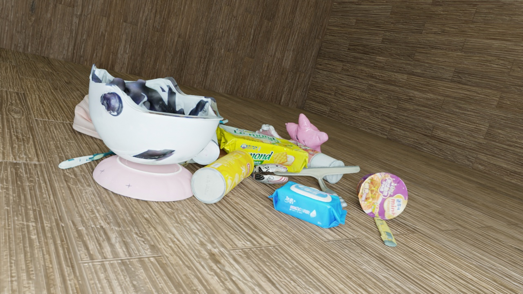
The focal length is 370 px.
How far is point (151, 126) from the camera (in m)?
0.62
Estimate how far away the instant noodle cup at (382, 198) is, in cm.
90.7
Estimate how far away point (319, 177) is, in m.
0.91
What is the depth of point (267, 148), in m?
0.96
